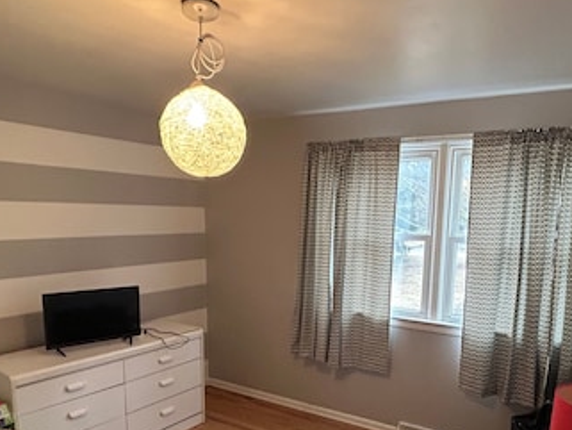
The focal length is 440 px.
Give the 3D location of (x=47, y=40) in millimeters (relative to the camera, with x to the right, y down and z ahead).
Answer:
(-1014, -717, 2186)

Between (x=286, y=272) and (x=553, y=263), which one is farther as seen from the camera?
(x=286, y=272)

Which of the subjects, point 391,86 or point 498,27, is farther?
point 391,86

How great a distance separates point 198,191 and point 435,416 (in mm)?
2621

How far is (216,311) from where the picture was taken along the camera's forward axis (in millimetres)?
3926

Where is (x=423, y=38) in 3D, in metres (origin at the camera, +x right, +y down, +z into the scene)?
(0.58, -0.70, 1.95)

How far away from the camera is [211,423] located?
3.18 meters

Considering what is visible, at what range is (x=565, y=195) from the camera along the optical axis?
240 cm

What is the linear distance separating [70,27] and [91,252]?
1.56 meters

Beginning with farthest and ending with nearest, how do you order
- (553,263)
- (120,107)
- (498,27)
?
(120,107)
(553,263)
(498,27)

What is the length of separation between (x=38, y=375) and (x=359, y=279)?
2.02 m

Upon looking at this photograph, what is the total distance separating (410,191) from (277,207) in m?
1.07

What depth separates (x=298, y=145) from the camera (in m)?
3.50

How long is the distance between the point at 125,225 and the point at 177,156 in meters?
1.79

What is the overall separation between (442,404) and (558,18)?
7.38ft

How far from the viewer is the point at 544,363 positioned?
2347 millimetres

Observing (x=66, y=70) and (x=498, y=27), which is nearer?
(x=498, y=27)

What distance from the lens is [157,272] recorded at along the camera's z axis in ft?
11.7

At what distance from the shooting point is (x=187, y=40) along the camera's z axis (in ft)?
6.93

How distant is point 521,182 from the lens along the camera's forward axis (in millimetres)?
2538

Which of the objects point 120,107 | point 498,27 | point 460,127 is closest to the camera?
point 498,27

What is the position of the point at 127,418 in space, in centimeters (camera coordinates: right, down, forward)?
(-100, 130, 271)

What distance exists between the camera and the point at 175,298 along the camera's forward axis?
371 centimetres
